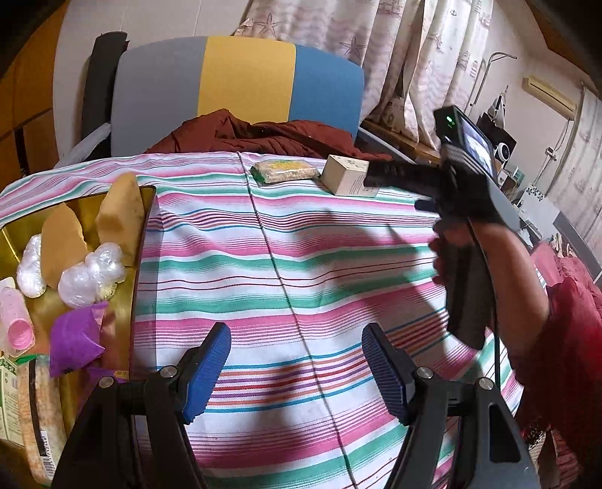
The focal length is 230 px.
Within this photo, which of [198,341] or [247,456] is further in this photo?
[198,341]

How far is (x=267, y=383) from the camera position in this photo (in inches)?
5.41

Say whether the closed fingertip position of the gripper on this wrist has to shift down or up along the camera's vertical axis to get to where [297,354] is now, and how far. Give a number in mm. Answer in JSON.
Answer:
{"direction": "down", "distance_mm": 31}

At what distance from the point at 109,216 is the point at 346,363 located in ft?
0.71

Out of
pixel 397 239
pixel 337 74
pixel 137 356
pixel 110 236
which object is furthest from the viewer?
pixel 337 74

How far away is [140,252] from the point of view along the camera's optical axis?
0.13 metres

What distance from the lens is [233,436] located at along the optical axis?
0.350 ft

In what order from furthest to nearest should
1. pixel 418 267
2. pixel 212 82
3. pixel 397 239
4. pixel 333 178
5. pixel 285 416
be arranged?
pixel 212 82 → pixel 333 178 → pixel 397 239 → pixel 418 267 → pixel 285 416

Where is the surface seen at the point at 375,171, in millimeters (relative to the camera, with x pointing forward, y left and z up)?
(189, -72, 82)

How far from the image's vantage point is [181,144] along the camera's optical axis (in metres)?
0.43

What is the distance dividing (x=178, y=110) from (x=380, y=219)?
0.82m

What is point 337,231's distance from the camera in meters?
0.27

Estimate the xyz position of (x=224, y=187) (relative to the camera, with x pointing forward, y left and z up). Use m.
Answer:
(0.291, 0.097, 0.101)

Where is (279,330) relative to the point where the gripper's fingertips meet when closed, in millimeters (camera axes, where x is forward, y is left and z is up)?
(37, 12, -16)

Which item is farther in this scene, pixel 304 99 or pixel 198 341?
pixel 304 99

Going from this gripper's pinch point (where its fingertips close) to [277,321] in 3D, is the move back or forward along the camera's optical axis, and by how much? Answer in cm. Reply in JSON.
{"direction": "forward", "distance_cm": 4.3}

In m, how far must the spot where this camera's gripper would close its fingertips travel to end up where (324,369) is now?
0.05

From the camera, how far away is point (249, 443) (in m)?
0.11

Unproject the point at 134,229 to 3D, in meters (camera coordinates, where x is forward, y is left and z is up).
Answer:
(0.164, 0.140, 0.029)

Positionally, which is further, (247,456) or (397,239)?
(397,239)

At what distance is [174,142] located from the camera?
0.43 metres

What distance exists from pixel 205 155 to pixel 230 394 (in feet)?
1.25

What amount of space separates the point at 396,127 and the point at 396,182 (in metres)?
1.26

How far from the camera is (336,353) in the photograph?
0.547 ft

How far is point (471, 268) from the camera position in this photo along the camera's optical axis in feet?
0.46

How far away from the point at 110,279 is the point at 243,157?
1.063 ft

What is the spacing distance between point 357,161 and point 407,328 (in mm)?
284
